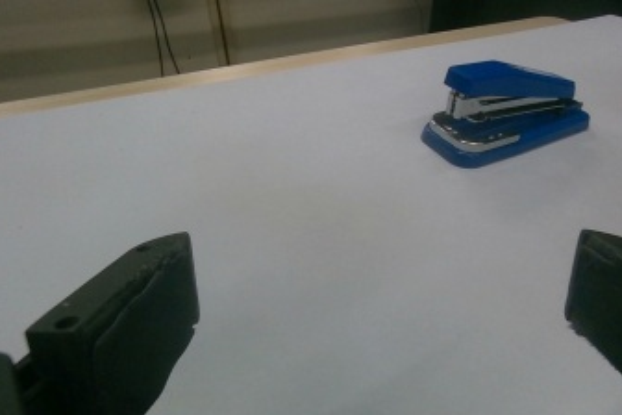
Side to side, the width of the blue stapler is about 66 millimetres.
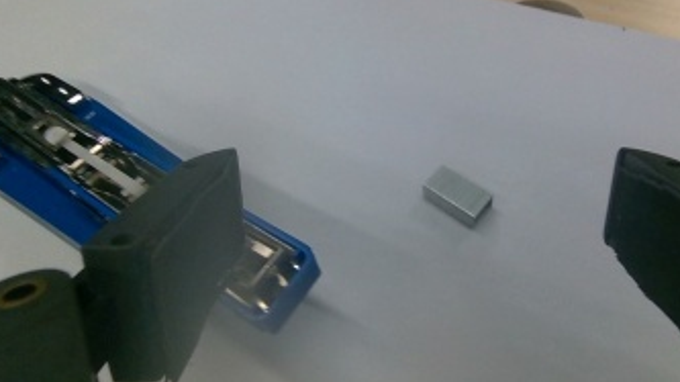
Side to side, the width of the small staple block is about 14 millimetres.
